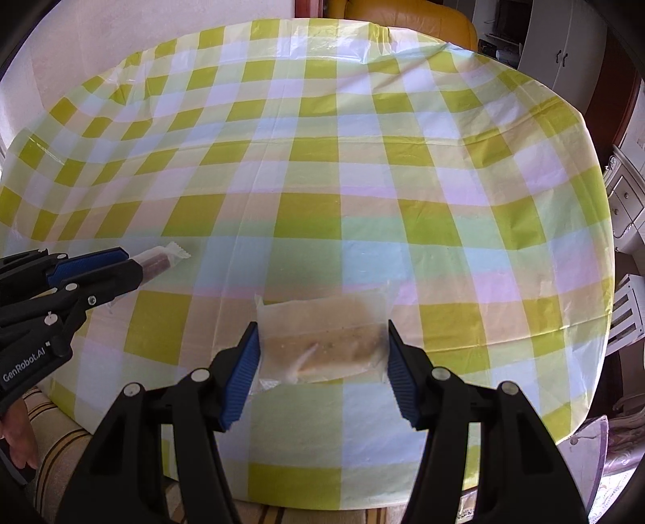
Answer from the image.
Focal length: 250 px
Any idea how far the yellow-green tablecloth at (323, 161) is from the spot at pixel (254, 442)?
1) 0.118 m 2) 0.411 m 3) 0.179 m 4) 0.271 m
4
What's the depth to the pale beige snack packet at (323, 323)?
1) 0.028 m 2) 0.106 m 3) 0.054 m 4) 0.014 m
2
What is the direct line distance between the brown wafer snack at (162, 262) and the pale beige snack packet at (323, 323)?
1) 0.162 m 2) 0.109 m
2
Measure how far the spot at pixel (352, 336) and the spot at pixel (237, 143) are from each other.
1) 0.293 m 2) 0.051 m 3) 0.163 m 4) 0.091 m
1
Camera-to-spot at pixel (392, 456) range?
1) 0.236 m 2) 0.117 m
2
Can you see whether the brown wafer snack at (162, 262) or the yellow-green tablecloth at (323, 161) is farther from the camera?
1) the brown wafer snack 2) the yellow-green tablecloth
2
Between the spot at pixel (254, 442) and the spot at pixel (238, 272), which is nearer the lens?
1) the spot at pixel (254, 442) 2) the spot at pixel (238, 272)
1
